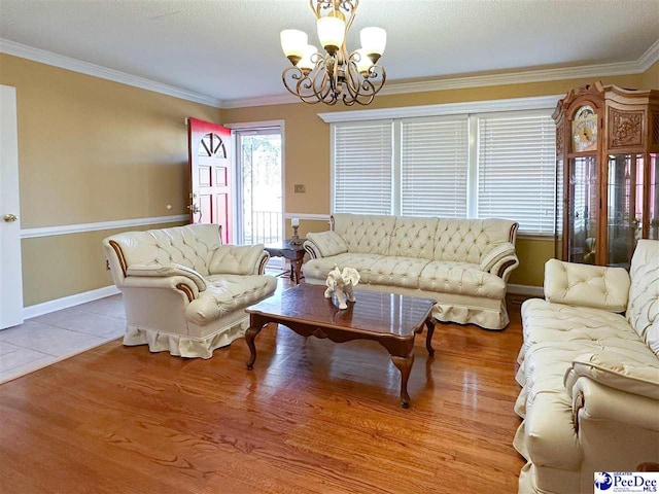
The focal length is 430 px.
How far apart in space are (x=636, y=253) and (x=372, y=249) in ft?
8.69

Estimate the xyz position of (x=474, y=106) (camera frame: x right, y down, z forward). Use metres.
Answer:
(1.67, -1.62, 4.92)

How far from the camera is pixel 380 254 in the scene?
4.91 meters

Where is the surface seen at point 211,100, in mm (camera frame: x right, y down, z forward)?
(-1730, -2152, 6250)

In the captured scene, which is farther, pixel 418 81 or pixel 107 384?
pixel 418 81

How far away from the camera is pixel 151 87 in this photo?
5.29 meters

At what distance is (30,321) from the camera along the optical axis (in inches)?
159

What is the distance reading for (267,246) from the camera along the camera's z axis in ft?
15.8

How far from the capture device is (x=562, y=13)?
3.14 metres

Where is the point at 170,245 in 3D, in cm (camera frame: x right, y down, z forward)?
(-140, -1, 376)

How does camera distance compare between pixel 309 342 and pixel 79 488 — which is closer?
pixel 79 488

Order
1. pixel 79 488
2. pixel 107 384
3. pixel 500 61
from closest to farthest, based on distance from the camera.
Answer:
pixel 79 488
pixel 107 384
pixel 500 61

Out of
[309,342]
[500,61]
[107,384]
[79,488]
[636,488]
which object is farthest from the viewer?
[500,61]

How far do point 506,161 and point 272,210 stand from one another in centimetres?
430

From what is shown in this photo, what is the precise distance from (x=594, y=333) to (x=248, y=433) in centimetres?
195

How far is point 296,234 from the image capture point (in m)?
5.12

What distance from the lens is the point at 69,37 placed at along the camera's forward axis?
3.71m

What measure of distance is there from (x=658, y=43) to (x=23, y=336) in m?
6.03

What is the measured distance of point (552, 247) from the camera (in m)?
4.80

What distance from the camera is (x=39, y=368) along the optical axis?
3.00m

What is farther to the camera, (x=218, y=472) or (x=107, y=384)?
(x=107, y=384)

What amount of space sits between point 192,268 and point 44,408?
162cm

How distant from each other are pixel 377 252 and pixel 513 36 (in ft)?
8.17
